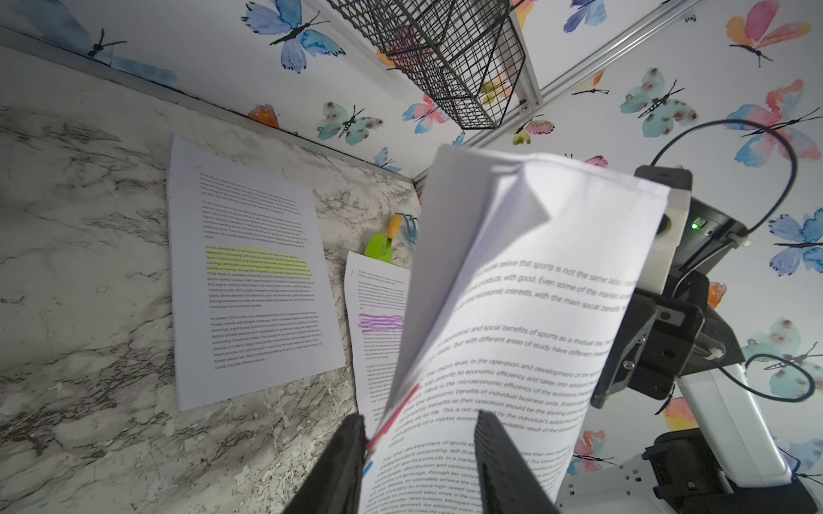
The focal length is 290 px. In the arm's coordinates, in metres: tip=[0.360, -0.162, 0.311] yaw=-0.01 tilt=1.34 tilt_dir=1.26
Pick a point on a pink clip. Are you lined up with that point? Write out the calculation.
Pink clip: at (383, 429)
Going straight down, the gripper lands at: (131, 490)
Error right in the image ≈ 0.007 m
Error up in the image ≈ 0.004 m
Image right, in the arm's axes = (cos(yaw), sin(yaw)) = (cos(-0.01), sin(-0.01)) = (1.000, -0.010)
Image up, in the arm's axes = (-sin(yaw), cos(yaw)) = (0.010, 1.000)
Move = error right * image right + error up * image up = 0.007 * (1.000, -0.010) + 0.004 * (0.010, 1.000) = (0.007, 0.004) m
New position = tip + move = (0.360, -0.162) + (0.007, 0.004) = (0.367, -0.158) m
Distance to move = sqrt(0.007^2 + 0.004^2) = 0.008 m
Lined up (within 0.02 m)? 0.008 < 0.02, so yes
